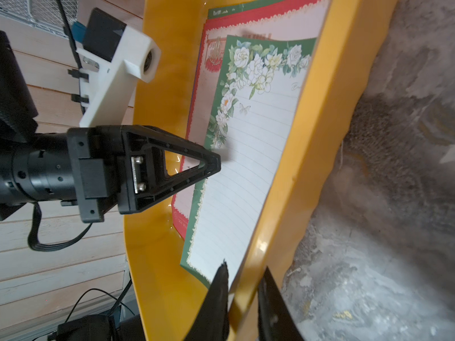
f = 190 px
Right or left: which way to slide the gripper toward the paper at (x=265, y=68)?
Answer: Right.
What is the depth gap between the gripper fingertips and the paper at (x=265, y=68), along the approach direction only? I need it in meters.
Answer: 0.104 meters.
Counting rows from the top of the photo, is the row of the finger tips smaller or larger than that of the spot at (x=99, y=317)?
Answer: Smaller.
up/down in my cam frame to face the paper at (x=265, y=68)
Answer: Up.
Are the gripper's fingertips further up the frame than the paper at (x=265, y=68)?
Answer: No.
